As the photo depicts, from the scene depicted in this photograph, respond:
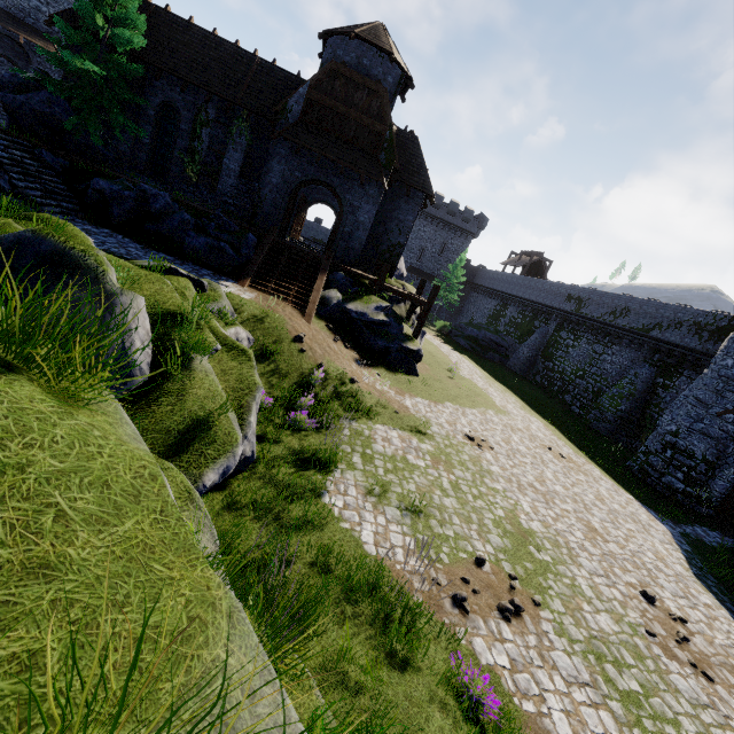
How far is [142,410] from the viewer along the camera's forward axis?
601 cm

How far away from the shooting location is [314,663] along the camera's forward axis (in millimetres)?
4566

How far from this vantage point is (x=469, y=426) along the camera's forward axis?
53.2ft

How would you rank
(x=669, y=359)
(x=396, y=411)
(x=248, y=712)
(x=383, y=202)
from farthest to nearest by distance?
(x=669, y=359)
(x=383, y=202)
(x=396, y=411)
(x=248, y=712)

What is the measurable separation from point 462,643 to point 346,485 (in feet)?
12.5

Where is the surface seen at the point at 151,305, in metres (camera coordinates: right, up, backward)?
(-4.45, 1.27, -7.60)

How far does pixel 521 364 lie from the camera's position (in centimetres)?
3928

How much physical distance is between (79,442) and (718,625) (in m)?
14.3

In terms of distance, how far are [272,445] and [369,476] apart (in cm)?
259

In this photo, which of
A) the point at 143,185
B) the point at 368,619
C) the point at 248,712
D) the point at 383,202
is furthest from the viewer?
the point at 383,202

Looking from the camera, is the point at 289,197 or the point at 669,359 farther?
the point at 669,359

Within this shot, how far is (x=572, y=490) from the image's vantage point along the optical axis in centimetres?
1394

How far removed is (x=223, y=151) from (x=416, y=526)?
76.4 ft

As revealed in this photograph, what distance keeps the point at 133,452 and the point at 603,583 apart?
36.3 ft

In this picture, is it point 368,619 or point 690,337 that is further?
point 690,337

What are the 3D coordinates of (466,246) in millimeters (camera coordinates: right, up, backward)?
(15273, 18627, -56500)

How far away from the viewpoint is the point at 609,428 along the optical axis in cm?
2672

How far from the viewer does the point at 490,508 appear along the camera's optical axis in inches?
406

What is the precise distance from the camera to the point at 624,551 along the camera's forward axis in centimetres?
1103

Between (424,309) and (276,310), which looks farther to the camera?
(424,309)

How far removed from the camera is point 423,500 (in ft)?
30.8

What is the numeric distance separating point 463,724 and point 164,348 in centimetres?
731

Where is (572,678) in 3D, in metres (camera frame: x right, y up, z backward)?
(3.46, -5.24, -6.17)
